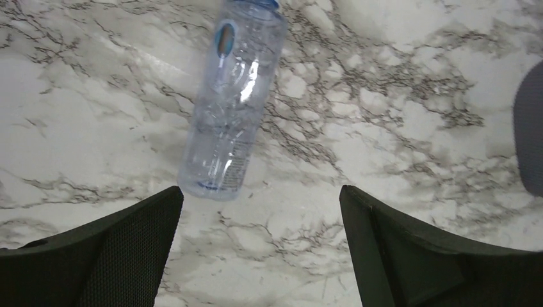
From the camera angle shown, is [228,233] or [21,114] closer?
[21,114]

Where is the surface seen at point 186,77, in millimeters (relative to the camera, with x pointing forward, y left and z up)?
(243, 77, 70)

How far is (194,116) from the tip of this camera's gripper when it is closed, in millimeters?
129

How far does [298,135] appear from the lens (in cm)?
28.4

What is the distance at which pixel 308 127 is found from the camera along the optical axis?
0.934 ft

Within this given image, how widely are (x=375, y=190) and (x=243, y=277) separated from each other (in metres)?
0.181

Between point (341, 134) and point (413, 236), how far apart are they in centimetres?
22.4

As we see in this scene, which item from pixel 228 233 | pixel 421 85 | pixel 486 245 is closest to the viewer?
pixel 486 245

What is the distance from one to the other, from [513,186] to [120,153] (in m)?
0.497

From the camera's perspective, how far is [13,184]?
0.227 m

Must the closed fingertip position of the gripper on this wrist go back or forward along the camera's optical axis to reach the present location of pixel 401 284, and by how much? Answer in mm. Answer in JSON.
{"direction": "back", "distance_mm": 67}

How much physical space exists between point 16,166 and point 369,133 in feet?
1.075

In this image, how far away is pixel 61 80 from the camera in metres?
0.219

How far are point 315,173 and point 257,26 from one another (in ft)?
0.508

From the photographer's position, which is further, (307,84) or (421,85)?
(421,85)

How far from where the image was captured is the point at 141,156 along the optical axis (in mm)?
248

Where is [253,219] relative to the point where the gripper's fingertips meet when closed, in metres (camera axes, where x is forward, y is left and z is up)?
(0.143, 0.014, -0.048)

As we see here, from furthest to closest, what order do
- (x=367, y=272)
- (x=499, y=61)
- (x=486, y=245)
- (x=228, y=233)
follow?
(x=499, y=61)
(x=228, y=233)
(x=367, y=272)
(x=486, y=245)

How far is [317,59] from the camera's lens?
271mm

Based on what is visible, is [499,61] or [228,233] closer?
[228,233]

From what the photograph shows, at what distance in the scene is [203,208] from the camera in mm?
275

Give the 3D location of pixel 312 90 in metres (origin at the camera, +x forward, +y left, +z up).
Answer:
(0.277, -0.039, 0.066)

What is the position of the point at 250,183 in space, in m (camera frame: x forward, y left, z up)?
(0.282, 0.024, -0.027)

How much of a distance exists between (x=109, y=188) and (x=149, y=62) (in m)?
0.117

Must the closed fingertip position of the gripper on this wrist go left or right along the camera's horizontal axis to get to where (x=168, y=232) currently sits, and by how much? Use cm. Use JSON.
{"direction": "left", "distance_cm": 4.3}

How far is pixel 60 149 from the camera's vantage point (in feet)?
0.754

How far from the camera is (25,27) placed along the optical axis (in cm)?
20.6
